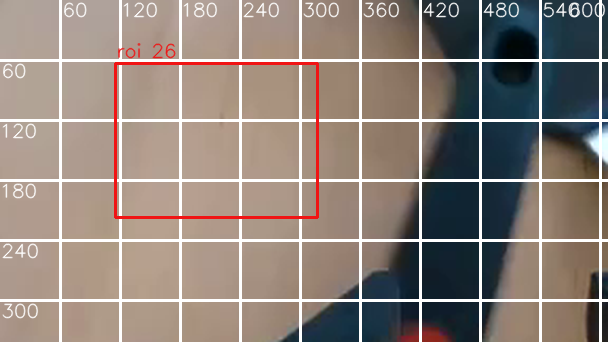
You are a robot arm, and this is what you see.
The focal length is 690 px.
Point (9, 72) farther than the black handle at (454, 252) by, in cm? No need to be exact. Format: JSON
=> {"value_cm": 5}
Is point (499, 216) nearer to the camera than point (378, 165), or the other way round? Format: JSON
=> {"value": "point (499, 216)"}
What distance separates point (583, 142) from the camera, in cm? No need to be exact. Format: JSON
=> {"value_cm": 19}
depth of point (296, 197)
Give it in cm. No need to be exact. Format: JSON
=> {"value_cm": 19}
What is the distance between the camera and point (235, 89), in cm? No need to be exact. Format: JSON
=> {"value_cm": 20}
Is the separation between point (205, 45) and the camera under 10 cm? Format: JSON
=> {"value": false}
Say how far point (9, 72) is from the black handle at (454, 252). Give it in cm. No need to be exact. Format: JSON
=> {"value_cm": 13}
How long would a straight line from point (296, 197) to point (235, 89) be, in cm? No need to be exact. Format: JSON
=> {"value_cm": 4}
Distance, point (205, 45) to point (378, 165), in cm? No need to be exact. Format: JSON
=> {"value_cm": 6}
